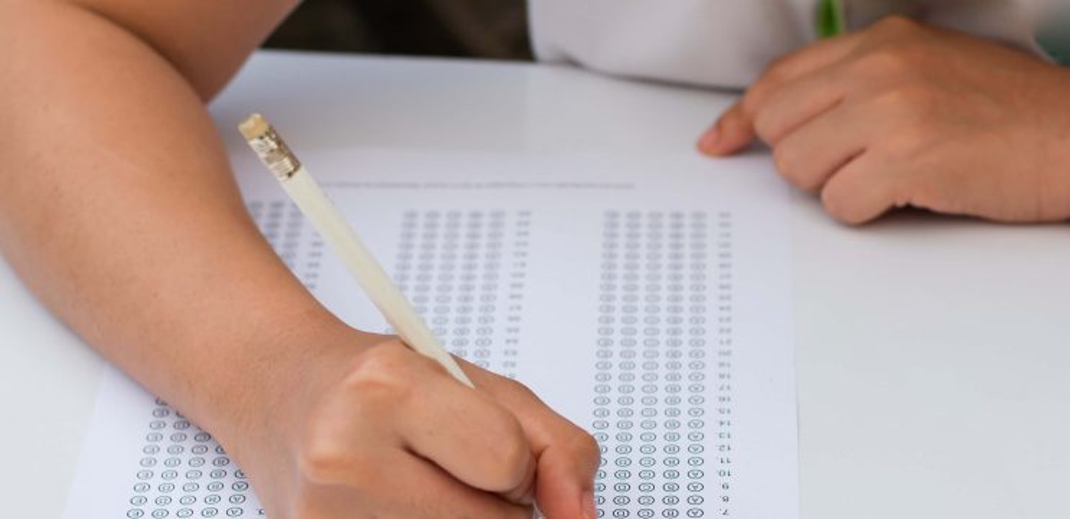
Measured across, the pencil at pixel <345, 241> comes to 0.9 centimetres.
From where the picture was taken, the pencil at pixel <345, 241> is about 83.0 centimetres away.
